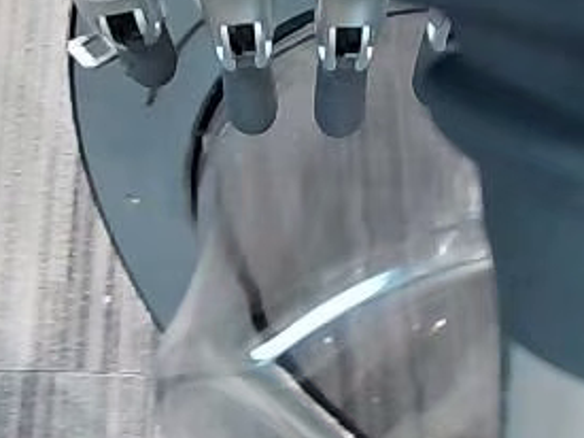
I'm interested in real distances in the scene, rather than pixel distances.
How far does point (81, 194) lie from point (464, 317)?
1.601 feet

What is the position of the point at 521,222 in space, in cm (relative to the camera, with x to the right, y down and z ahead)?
(2.7, 0.0, 7.7)

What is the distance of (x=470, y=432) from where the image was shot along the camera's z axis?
19.1 centimetres

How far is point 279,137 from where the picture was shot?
19.9 cm

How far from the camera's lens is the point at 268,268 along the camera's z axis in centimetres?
21.3

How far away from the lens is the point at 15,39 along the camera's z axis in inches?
24.65

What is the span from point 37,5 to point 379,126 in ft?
1.799

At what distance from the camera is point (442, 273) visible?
0.202 metres

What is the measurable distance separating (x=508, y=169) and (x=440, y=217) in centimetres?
12.9

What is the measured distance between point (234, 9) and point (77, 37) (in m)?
0.067

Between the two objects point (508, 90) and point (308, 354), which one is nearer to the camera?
point (508, 90)

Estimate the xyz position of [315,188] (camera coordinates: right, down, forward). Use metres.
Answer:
(0.008, -0.009, 0.207)

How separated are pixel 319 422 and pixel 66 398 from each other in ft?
1.412

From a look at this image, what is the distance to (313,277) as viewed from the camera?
21.1 cm

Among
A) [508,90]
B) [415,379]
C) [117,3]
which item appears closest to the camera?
[508,90]

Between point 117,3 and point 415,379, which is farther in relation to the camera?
point 415,379

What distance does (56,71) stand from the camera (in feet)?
2.090

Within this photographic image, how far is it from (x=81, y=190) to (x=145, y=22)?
505mm

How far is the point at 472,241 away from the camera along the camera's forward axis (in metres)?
0.200

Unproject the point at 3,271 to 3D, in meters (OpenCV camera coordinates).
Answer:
(-0.244, 0.045, 0.570)

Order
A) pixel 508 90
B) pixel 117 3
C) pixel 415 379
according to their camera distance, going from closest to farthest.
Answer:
1. pixel 508 90
2. pixel 117 3
3. pixel 415 379

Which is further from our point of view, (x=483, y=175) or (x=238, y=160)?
(x=238, y=160)

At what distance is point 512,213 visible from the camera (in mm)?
77
